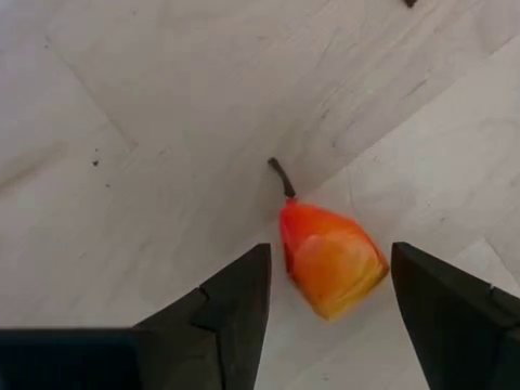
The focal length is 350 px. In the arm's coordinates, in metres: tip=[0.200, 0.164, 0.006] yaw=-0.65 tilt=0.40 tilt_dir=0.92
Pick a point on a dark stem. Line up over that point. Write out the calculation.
Dark stem: pixel (284, 180)
Spot straight below the gripper: (329, 255)
Gap right in the picture: about -0.015 m
Gap up in the picture: about 0.025 m
Picture right, in the arm's axes = (cos(yaw), sin(yaw)) = (cos(-0.65), sin(-0.65)) = (0.796, -0.605)
Picture up, in the arm's axes = (-sin(yaw), cos(yaw)) = (0.605, 0.796)
Move = gap right * picture right + gap up * picture up = -0.015 * (0.796, -0.605) + 0.025 * (0.605, 0.796) = (0.003, 0.029) m
New position = tip + move = (0.200, 0.164) + (0.003, 0.029) = (0.203, 0.193) m
Distance to move = sqrt(0.003^2 + 0.029^2) = 0.029 m
Lined up before the move (within 0.02 m)? 0.029 >= 0.02, so no
